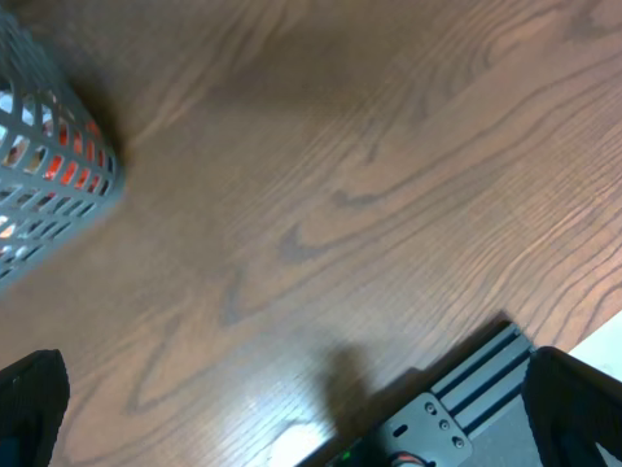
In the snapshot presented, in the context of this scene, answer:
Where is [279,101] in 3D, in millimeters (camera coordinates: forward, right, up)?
(464, -35, 146)

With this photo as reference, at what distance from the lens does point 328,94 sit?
46.1 centimetres

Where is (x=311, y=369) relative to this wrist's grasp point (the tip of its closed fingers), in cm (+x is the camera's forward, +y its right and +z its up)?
(33.8, 0.4, -10.5)

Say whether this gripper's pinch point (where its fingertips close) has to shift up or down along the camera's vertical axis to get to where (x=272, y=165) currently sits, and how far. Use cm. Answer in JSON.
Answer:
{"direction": "up", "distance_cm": 10.8}

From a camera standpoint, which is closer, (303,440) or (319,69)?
(303,440)

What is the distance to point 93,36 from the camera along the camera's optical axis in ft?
1.605

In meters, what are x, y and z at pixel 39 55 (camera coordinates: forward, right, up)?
(0.398, -0.266, 0.174)

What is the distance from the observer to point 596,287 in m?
0.422

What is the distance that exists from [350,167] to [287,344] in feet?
0.646

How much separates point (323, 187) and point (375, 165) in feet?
0.195

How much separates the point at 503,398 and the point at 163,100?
0.471 metres

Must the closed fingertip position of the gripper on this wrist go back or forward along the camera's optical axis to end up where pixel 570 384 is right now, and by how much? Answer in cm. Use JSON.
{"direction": "back", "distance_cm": 2.2}

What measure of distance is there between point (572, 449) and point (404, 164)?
1.276 ft

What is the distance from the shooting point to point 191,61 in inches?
18.77

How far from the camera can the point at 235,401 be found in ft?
1.424

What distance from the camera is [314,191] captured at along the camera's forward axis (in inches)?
17.73

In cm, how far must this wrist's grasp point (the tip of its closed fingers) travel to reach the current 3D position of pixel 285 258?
35.1

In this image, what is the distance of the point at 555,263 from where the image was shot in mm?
427

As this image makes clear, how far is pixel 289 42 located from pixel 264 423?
0.413 meters

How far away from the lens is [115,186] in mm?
445

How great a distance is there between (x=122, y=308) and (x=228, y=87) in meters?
0.271

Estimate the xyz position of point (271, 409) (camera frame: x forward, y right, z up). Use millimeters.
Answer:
(431, -41, -180)

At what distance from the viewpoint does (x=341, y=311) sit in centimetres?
43.6

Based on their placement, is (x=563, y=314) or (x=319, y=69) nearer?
(x=563, y=314)
